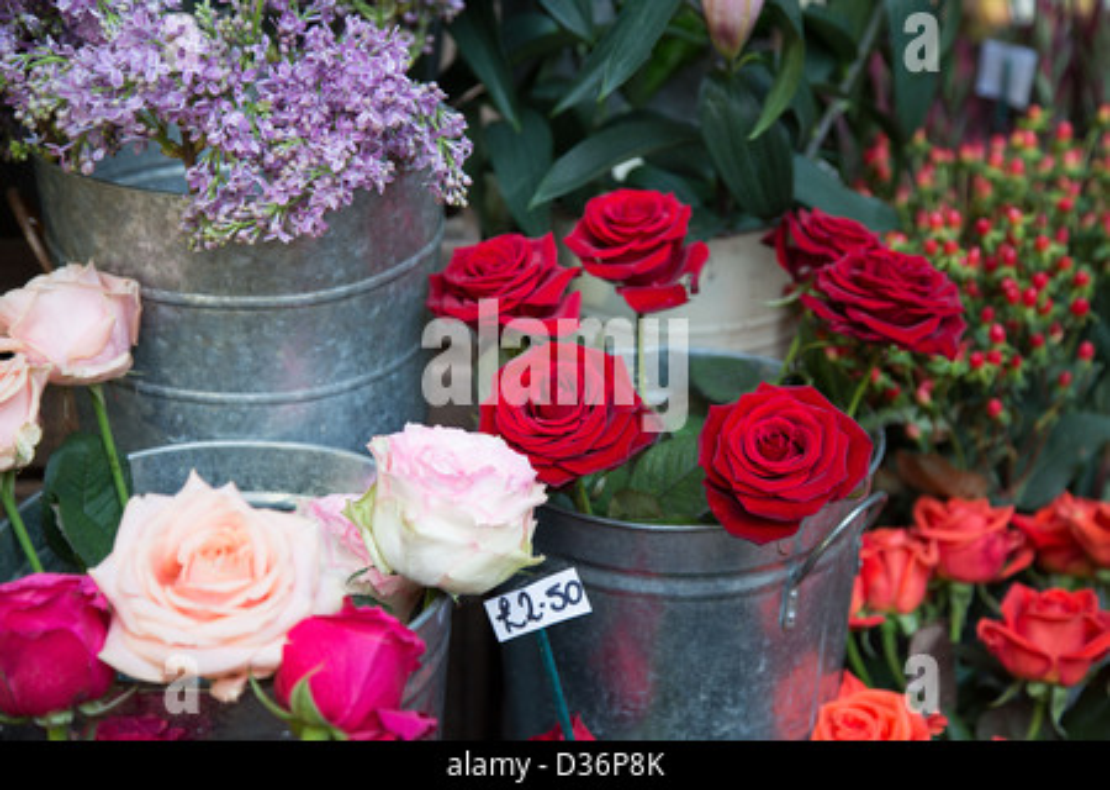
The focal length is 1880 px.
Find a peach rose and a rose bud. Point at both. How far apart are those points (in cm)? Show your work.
Peach rose: pixel (210, 586), depth ≈ 81.0 cm
Rose bud: pixel (450, 509), depth ≈ 85.3 cm
Offset across the image ≈ 10.5 cm
Depth offset = 85.3 − 81.0 = 4.3 cm
Total distance = √(offset across the image² + depth offset²) = √(10.5² + 4.3²) = 11.3 cm
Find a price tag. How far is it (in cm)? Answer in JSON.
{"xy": [538, 606], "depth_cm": 97.4}
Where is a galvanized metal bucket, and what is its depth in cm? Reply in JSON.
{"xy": [257, 312], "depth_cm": 103.5}
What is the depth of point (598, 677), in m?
1.096
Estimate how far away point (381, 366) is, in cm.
109.9
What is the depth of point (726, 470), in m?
0.947
